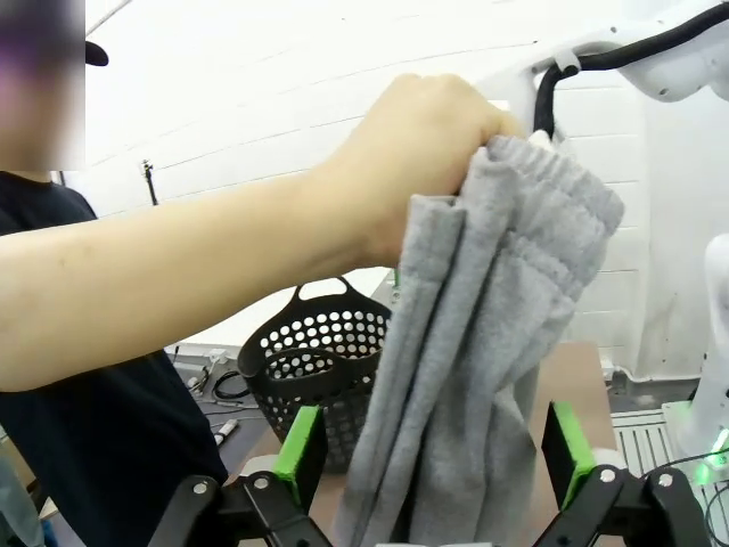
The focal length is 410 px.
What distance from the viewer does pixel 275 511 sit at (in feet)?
0.29

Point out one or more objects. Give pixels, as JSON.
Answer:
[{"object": "cloth", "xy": [480, 375]}]

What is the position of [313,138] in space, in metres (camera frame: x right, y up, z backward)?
(-0.228, 0.643, -1.800)

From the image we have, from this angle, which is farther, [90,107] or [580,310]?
[90,107]

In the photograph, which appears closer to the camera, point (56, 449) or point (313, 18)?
point (56, 449)

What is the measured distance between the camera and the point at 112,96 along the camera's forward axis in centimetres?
210.3

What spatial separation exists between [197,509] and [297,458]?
0.112 ft

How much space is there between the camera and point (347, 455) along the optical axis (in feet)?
1.82

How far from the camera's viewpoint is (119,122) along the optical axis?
2159 mm

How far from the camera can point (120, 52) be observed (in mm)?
1963

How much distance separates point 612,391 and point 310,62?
205.6 cm

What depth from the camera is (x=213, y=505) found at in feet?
0.30

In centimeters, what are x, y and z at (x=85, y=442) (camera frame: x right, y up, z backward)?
(-33.5, -19.7, -39.0)

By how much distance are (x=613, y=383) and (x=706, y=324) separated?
563mm

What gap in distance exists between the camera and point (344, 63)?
65.29 inches

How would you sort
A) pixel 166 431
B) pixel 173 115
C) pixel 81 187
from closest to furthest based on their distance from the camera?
pixel 166 431 < pixel 173 115 < pixel 81 187

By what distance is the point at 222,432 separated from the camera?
2036mm

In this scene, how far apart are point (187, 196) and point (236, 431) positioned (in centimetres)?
133.5
